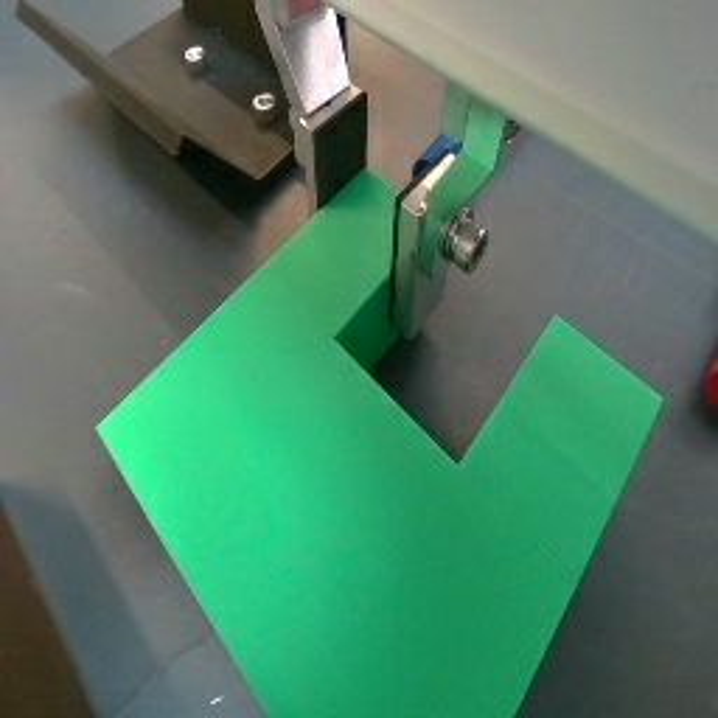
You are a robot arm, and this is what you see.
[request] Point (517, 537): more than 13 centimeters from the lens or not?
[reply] no
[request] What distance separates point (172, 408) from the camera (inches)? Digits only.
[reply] 4.6
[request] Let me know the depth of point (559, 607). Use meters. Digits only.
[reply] 0.094
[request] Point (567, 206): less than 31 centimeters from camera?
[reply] yes
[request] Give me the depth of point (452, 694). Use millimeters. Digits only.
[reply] 87
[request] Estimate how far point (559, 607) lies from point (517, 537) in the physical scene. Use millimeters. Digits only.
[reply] 13
